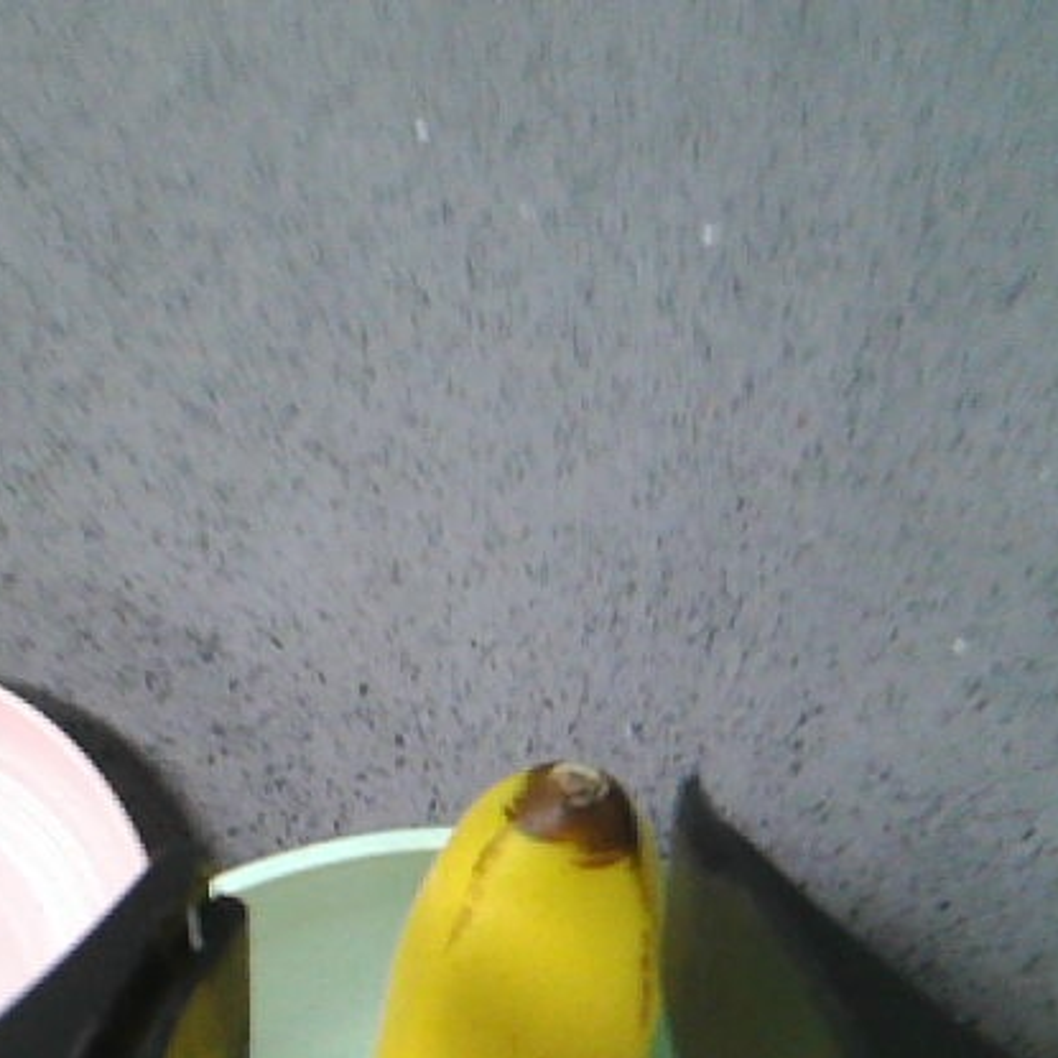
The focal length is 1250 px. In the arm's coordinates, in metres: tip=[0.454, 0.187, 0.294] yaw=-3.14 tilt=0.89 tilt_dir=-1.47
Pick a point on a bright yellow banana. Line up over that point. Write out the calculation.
Bright yellow banana: pixel (523, 975)
Going straight down, the gripper lands at: (490, 996)
Gap right in the picture ≈ 0.004 m
Gap up in the picture ≈ 0.002 m
Picture right, in the arm's axes = (cos(yaw), sin(yaw)) = (cos(-3.14), sin(-3.14)) = (-1.000, -0.002)
Picture up, in the arm's axes = (-sin(yaw), cos(yaw)) = (0.002, -1.000)
Move = gap right * picture right + gap up * picture up = 0.004 * (-1.000, -0.002) + 0.002 * (0.002, -1.000) = (-0.004, -0.002) m
Goal = tip + move = (0.454, 0.187) + (-0.004, -0.002) = (0.450, 0.185) m
Length of the move = sqrt((-0.004)^2 + (-0.002)^2) = 0.004 m
Lined up before the move (within 0.02 m)? 0.004 < 0.02, so yes
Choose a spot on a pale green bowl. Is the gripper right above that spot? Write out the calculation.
Pale green bowl: pixel (325, 903)
Going straight down, the gripper lands at: (490, 996)
Gap right in the picture ≈ -0.032 m
Gap up in the picture ≈ 0.027 m
Picture right, in the arm's axes = (cos(yaw), sin(yaw)) = (cos(-3.14), sin(-3.14)) = (-1.000, -0.002)
Picture up, in the arm's axes = (-sin(yaw), cos(yaw)) = (0.002, -1.000)
Move = gap right * picture right + gap up * picture up = -0.032 * (-1.000, -0.002) + 0.027 * (0.002, -1.000) = (0.032, -0.027) m
Goal = tip + move = (0.454, 0.187) + (0.032, -0.027) = (0.486, 0.160) m
Length of the move = sqrt(0.032^2 + (-0.027)^2) = 0.042 m
Lined up (within 0.02 m)? 0.042 >= 0.02, so no
